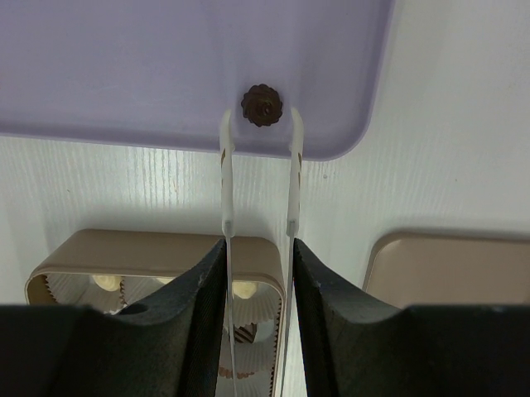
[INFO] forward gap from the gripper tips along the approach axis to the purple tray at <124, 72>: 0.133 metres
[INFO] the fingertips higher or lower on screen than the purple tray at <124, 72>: lower
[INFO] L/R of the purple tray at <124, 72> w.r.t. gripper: left
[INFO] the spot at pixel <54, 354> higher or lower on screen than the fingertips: lower
